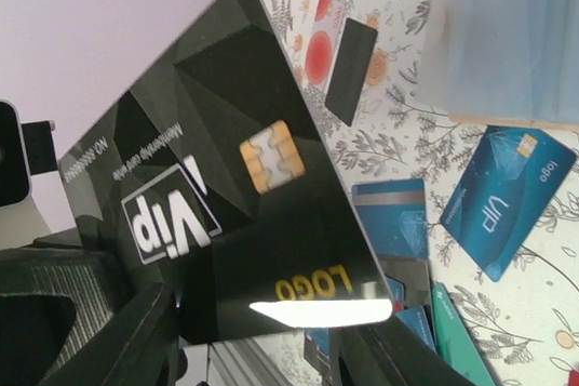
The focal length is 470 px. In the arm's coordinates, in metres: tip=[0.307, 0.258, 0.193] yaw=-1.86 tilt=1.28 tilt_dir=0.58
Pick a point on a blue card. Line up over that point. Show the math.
Blue card: at (520, 163)
Where the gripper would land: (259, 305)
Error right in the picture ~ -0.088 m, ignoring height (the point only appears right of the landing spot because of the viewpoint)
Error up in the picture ~ 0.053 m
Picture right, in the arm's axes = (cos(yaw), sin(yaw)) = (cos(-1.86), sin(-1.86)) = (-0.285, -0.958)
Picture up, in the arm's axes = (-sin(yaw), cos(yaw)) = (0.958, -0.285)
Move = error right * picture right + error up * picture up = -0.088 * (-0.285, -0.958) + 0.053 * (0.958, -0.285) = (0.076, 0.069) m
Target = tip + move = (0.307, 0.258) + (0.076, 0.069) = (0.383, 0.327) m
Distance to move = sqrt(0.076**2 + 0.069**2) = 0.103 m
Lined up before moving (within 0.02 m)? 0.103 >= 0.02, so no
